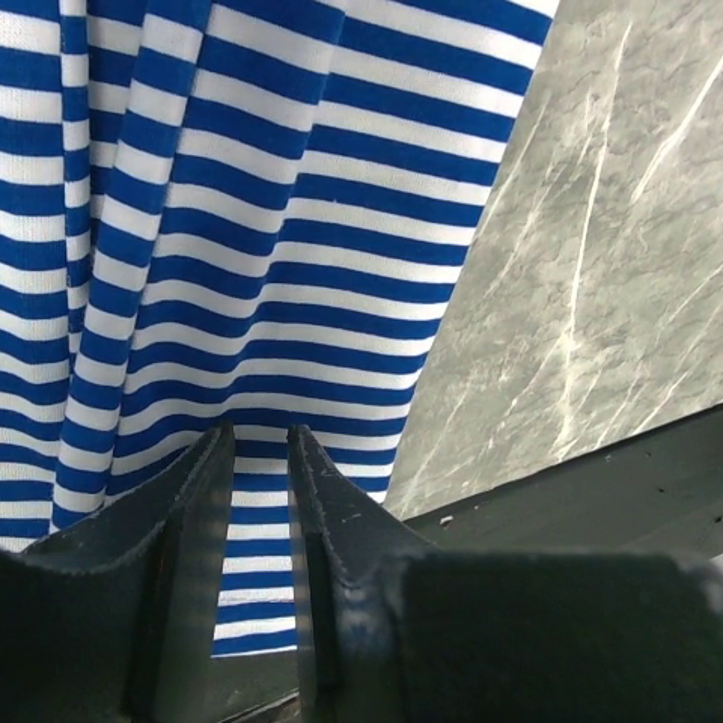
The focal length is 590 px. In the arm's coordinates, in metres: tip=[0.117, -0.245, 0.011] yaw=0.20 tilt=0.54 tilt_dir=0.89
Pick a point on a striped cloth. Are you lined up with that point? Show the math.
Striped cloth: pixel (106, 226)
Going straight down, the gripper lands at: (255, 435)
Error right in the picture ≈ -0.028 m
Error up in the picture ≈ 0.057 m
Picture right, in the arm's axes = (cos(yaw), sin(yaw)) = (cos(0.20), sin(0.20)) = (0.980, 0.199)
Picture up, in the arm's axes = (-sin(yaw), cos(yaw)) = (-0.199, 0.980)
Move = error right · picture right + error up · picture up = -0.028 · (0.980, 0.199) + 0.057 · (-0.199, 0.980) = (-0.039, 0.050) m
New position = tip + move = (0.117, -0.245) + (-0.039, 0.050) = (0.078, -0.195) m
Distance to move = √((-0.039)² + 0.050²) = 0.063 m
Lined up (within 0.02 m)? 0.063 ≥ 0.02, so no
